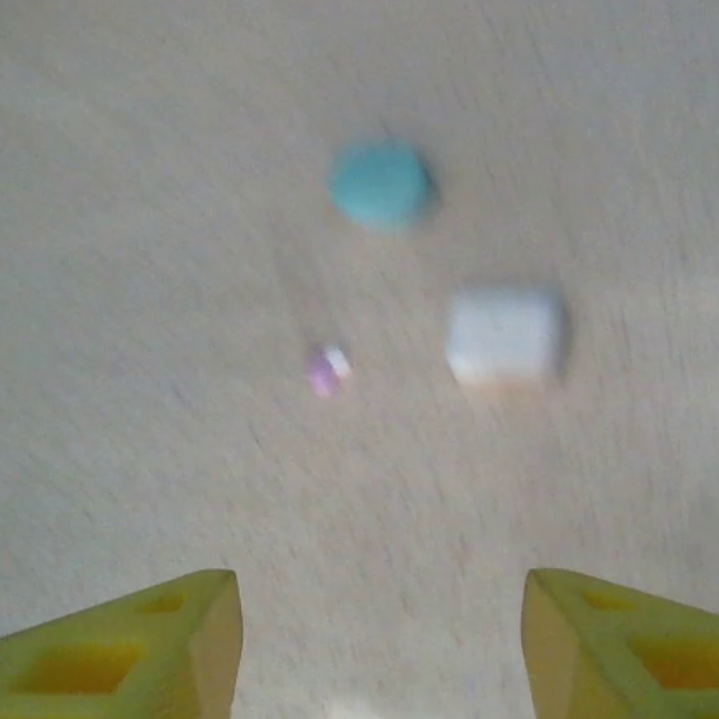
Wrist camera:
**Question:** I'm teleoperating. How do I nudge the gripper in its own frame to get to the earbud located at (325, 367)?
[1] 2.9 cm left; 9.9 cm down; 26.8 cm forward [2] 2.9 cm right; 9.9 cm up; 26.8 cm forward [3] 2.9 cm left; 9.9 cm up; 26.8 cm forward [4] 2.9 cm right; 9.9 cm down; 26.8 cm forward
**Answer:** [1]

